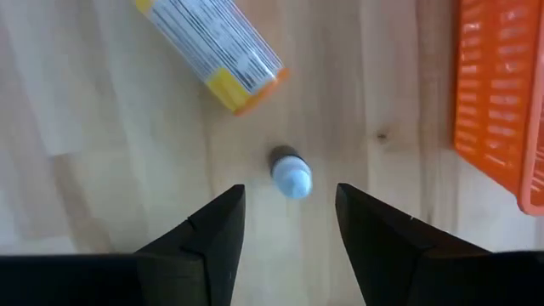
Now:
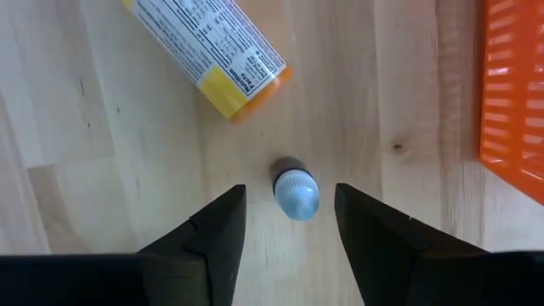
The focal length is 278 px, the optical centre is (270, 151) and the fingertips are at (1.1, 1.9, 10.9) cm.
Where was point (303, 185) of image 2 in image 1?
[297, 168]
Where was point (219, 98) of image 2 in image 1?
[225, 94]
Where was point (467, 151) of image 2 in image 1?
[443, 140]
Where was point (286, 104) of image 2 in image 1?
[282, 99]
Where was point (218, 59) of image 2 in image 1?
[225, 60]
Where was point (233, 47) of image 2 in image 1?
[238, 50]
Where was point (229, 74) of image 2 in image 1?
[234, 73]
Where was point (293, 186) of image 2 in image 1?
[288, 170]
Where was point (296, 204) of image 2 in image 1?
[291, 185]
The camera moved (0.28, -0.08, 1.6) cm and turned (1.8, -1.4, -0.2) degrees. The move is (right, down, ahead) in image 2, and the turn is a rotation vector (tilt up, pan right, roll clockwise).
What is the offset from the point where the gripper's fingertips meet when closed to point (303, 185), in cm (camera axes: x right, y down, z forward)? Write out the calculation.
Same point in image 1: (297, 168)
Lens distortion: small
Corrected for the turn = (297, 168) rotated by (-1.8, 1.4, 0.2) degrees = (304, 177)
Shift in y = 177 - 185 = -8 px, too small to triangulate
Depth by eye ≈ 10.8 cm
Right of the camera = (x - centre x) × depth / focal length = (303 - 270) × 10.8 / 278 = 1.3 cm
Down from the camera = (y - centre y) × depth / focal length = (185 - 151) × 10.8 / 278 = 1.3 cm
Offset = (right, down, depth) - fingertips = (1.3, 1.3, 10.8) - (1.1, 1.9, 10.9) = (0.2, -0.6, -0.1) cm
Would closing now pinch that exact spot? yes
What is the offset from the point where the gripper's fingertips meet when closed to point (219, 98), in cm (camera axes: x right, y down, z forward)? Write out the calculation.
Same point in image 1: (225, 94)
Lens distortion: small
Corrected for the turn = (225, 94) rotated by (-1.8, 1.4, 0.2) degrees = (232, 103)
Shift in x = 232 - 219 = 13 px
Pixels from centre = 232 - 270 = -38 px
Depth = (focal length × move right - pixels from centre × move ahead) / shift = (278 × 0.28 - (-38) × 1.6) / 13 = (77.84 - (-60.8)) / 13 = 138.64 / 13 = 10.7 cm
Right of the camera = (x - centre x) × depth / focal length = (219 - 270) × 10.7 / 278 = -2.0 cm
Down from the camera = (y - centre y) × depth / focal length = (98 - 151) × 10.7 / 278 = -2.0 cm
Offset = (right, down, depth) - fingertips = (-2.0, -2.0, 10.7) - (1.1, 1.9, 10.9) = (-3.1, -3.9, -0.2) cm
Would closing now pinch that exact spot? no
